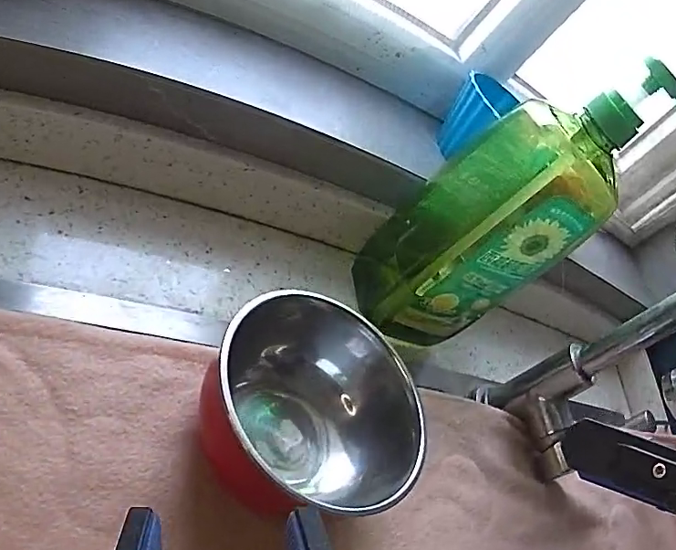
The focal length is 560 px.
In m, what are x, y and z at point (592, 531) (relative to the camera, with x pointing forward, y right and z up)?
(0.415, 0.232, -0.205)

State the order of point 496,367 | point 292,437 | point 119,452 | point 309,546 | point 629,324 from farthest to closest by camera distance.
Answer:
point 496,367 > point 629,324 > point 292,437 > point 119,452 > point 309,546

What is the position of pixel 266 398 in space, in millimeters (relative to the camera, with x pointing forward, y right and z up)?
(271, -35, -61)

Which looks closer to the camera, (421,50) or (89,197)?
(89,197)

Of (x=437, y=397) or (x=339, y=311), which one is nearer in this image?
(x=339, y=311)

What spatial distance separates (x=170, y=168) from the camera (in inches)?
14.29

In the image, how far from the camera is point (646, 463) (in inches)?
6.49

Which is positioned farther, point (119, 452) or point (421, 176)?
point (421, 176)

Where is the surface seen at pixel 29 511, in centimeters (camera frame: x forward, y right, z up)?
(18.7, -12.4, -9.4)

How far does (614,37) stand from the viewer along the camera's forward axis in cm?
54.2

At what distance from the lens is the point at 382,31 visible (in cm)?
44.9

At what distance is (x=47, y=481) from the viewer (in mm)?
199

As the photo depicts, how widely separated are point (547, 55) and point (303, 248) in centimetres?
36.8

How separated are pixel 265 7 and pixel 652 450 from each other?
0.394 metres

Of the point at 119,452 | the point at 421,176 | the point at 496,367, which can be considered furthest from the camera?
the point at 496,367

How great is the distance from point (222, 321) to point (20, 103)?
189 mm

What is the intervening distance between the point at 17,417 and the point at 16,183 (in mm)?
178

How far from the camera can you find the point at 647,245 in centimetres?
72.1

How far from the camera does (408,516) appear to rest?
305 millimetres

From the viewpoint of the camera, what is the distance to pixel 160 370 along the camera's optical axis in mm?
264

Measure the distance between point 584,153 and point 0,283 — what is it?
13.82 inches

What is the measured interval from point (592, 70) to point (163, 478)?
0.627m

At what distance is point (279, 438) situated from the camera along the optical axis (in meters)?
0.268
